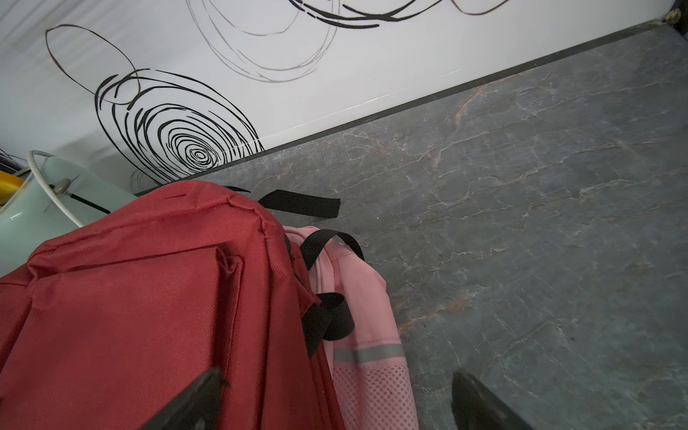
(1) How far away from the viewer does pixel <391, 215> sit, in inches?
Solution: 11.6
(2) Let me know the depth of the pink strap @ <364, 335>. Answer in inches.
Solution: 7.9
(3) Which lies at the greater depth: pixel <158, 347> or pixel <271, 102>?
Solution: pixel <271, 102>
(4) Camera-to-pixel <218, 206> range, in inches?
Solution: 6.8
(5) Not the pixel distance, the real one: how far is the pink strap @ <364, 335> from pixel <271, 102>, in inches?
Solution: 15.3
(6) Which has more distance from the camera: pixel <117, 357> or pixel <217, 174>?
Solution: pixel <217, 174>
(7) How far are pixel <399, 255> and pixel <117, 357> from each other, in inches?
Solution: 9.7
